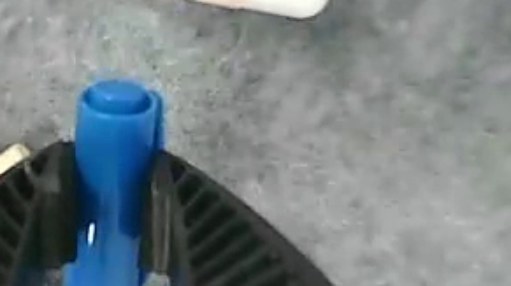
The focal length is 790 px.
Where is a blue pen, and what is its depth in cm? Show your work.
Position in the image: (120, 118)
Edges: (65, 270), (138, 276)
Size in the image = sqrt((138 - 65)^2 + (276 - 270)^2) = 73 px
Real size ≈ 1.2 cm
Depth = focal length * real size / size in the image = 790 * 1.2 / 73 = 13.0 cm
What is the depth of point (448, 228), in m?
0.171
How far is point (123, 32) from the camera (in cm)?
16.0
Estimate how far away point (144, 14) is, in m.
0.159
